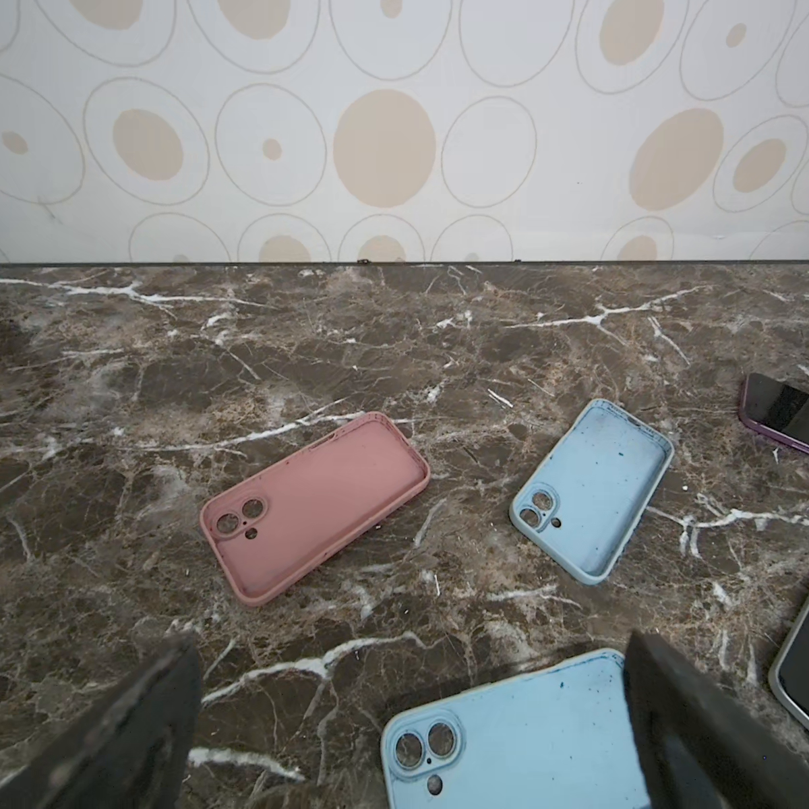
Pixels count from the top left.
Tell me: which way should the gripper move sideways to avoid the light blue case seen at (592, 491), left or right?

Left.

which way to slide the pink case seen at (315, 504) so it lines up with the gripper, left or right in the photo?

Right.

Does the gripper overshoot the light blue case seen at (592, 491) with its fingertips when it advances 29 centimetres in its pointing direction? Answer yes or no.

Yes.

